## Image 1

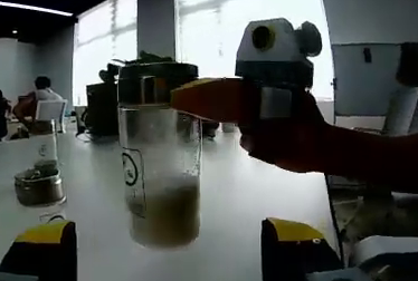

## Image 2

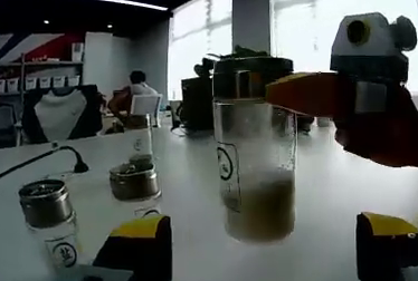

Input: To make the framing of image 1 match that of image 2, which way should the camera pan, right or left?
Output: Left
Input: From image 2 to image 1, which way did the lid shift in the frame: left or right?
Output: Left
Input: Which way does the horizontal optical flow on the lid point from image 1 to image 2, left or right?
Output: Right
